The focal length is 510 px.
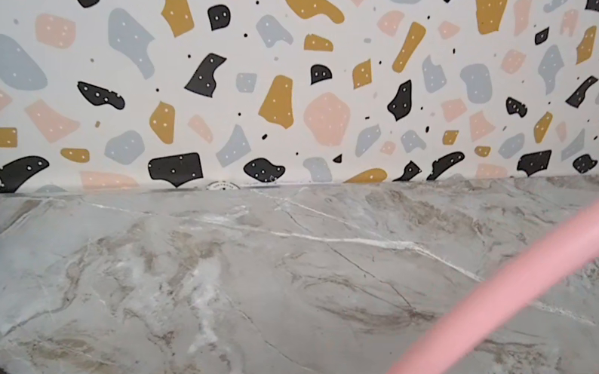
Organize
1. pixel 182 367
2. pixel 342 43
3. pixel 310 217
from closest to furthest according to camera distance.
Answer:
1. pixel 182 367
2. pixel 310 217
3. pixel 342 43

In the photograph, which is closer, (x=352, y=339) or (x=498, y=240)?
(x=352, y=339)

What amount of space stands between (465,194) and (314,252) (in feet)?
0.81

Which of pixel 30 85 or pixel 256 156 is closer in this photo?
pixel 30 85

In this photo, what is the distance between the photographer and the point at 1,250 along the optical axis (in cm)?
40.7

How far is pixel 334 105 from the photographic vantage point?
59.3cm

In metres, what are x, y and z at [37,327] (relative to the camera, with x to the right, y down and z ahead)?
(-0.187, 0.094, 0.346)

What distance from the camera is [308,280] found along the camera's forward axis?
440 mm

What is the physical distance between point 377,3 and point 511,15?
0.17 meters

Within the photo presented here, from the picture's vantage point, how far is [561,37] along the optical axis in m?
0.66

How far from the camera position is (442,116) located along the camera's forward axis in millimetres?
650

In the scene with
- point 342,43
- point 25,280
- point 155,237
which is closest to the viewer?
point 25,280

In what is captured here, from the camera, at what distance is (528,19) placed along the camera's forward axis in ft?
2.05

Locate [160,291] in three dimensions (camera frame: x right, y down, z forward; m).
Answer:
(-0.113, 0.080, 0.399)

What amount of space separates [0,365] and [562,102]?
0.70 metres

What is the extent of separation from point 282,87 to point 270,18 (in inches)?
2.60

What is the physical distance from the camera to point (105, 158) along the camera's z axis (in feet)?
1.73

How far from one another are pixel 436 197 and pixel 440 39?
162 millimetres

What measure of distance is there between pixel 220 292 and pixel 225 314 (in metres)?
0.02

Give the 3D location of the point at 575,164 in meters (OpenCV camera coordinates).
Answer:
(0.407, -0.025, 0.776)

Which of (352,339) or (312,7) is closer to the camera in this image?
(352,339)

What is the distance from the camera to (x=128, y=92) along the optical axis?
505 millimetres

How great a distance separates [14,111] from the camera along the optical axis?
1.558 ft
